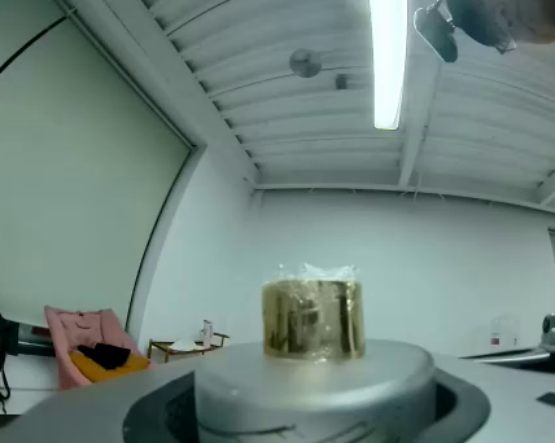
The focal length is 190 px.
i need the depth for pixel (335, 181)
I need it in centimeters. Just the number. 239.2
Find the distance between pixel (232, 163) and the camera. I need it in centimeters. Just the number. 256.9
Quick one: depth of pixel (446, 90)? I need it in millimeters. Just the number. 1142
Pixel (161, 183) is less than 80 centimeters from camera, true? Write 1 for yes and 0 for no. 0
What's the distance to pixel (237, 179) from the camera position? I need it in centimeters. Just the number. 269.0
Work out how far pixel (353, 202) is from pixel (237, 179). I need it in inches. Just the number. 61.6
